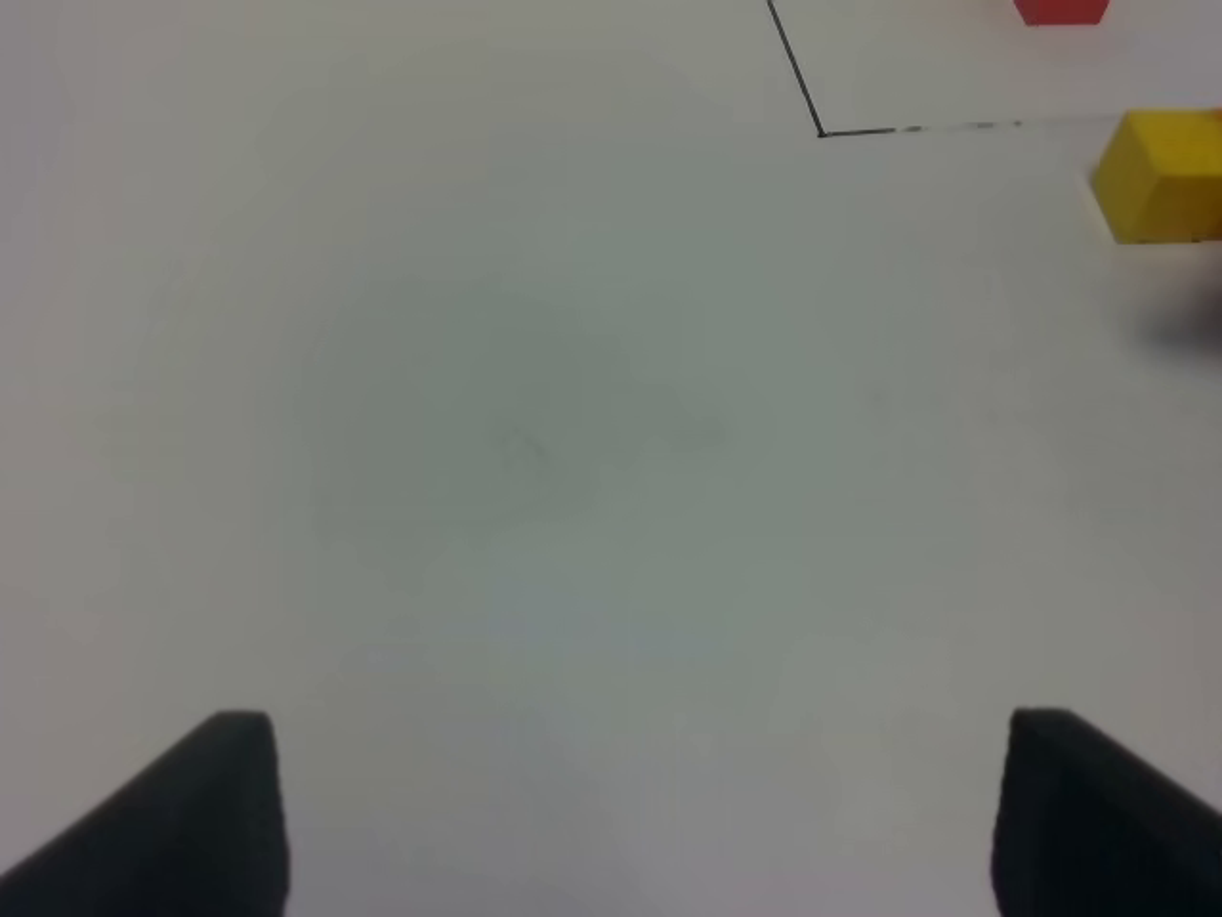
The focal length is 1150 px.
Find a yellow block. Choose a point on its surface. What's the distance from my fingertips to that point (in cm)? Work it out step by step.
Where the fingertips would meet: at (653, 748), depth ≈ 12.4 cm
Yellow block: at (1156, 182), depth ≈ 46.5 cm
Forward = object depth − fingertip depth = 46.5 − 12.4 = 34.1 cm
Right of the fingertips ≈ 20.9 cm
Down from the fingertips ≈ -14.3 cm
Straight-line distance = √(forward² + right² + down²) = √(34.1² + 20.9² + (-14.3)²) = 42.5 cm
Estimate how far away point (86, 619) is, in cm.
36.1
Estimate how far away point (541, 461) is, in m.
0.409
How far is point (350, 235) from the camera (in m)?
0.465
